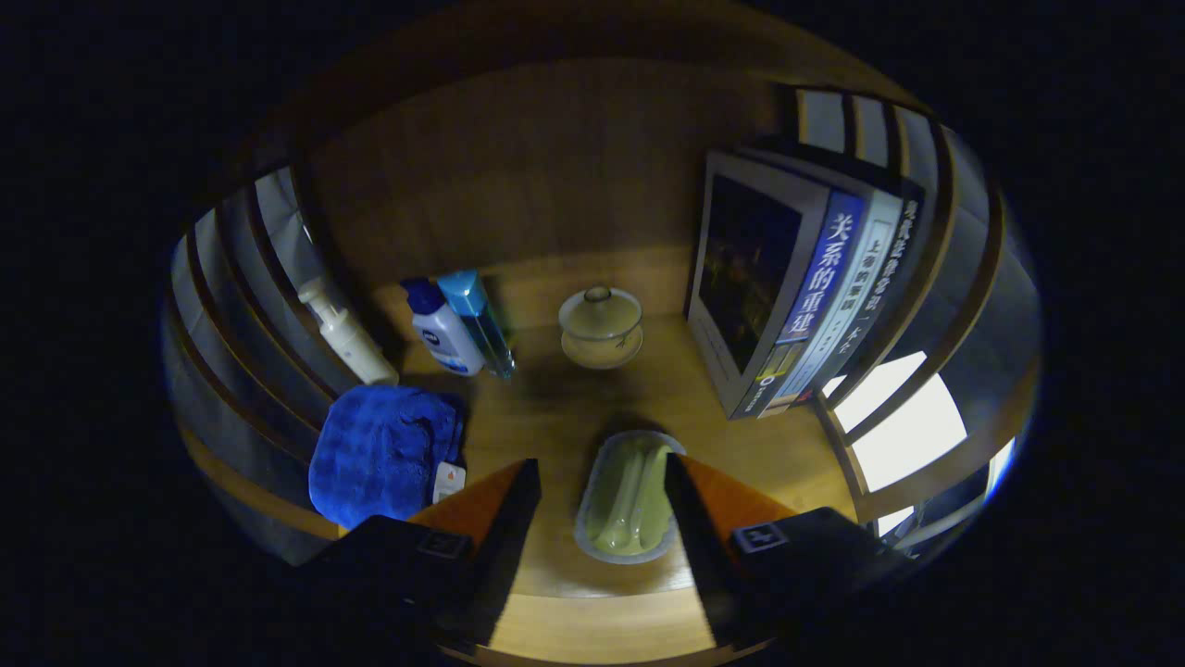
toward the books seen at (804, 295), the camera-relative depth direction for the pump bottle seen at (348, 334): closer
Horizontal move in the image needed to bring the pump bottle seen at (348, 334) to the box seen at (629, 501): right.
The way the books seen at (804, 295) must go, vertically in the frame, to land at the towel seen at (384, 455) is down.
